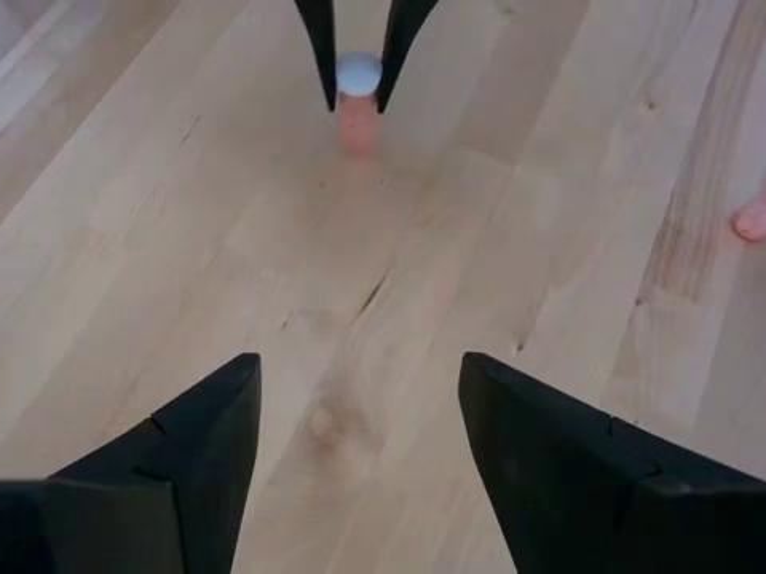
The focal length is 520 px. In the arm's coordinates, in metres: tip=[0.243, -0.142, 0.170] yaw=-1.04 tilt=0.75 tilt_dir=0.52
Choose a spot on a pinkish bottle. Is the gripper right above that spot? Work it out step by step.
Pinkish bottle: pixel (358, 64)
Where the gripper would land: (326, 461)
Offset right in the image ≈ 0.016 m
Offset up in the image ≈ 0.199 m
Image right, in the arm's axes = (cos(yaw), sin(yaw)) = (cos(-1.04), sin(-1.04)) = (0.506, -0.862)
Image up, in the arm's axes = (-sin(yaw), cos(yaw)) = (0.862, 0.506)
Move = offset right × image right + offset up × image up = 0.016 × (0.506, -0.862) + 0.199 × (0.862, 0.506) = (0.180, 0.087) m
Goal = tip + move = (0.243, -0.142) + (0.180, 0.087) = (0.423, -0.055) m
Distance to move = √(0.180² + 0.087²) = 0.200 m
Lined up (within 0.02 m)? 0.200 ≥ 0.02, so no
